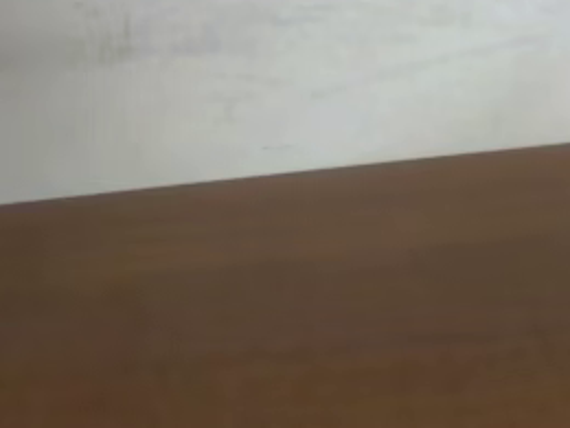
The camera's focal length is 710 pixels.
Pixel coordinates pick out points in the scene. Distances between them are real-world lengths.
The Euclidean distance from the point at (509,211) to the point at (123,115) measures 33 centimeters.
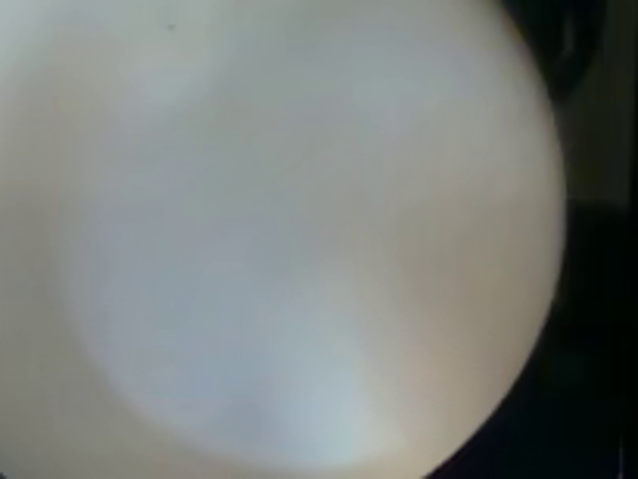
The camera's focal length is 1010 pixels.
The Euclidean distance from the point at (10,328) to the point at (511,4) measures 5 centimeters.
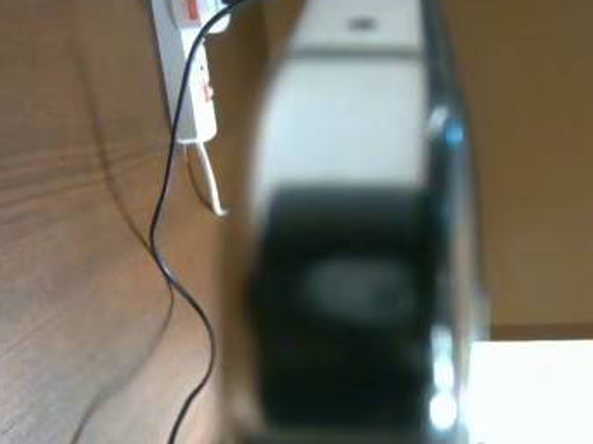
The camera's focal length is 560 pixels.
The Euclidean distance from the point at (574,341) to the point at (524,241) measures 20 centimeters.
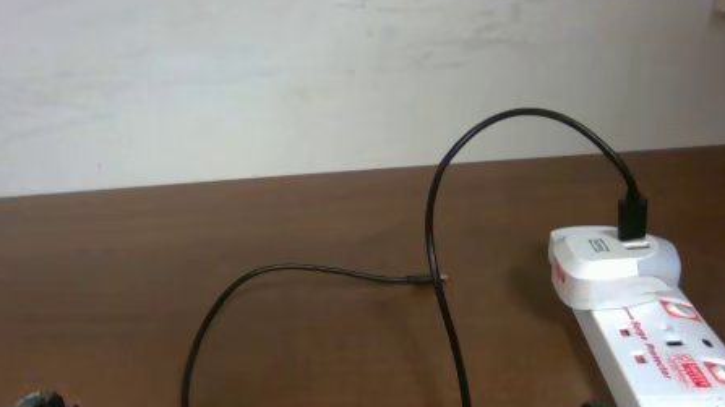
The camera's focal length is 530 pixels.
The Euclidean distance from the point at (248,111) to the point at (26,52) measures 26 centimeters.
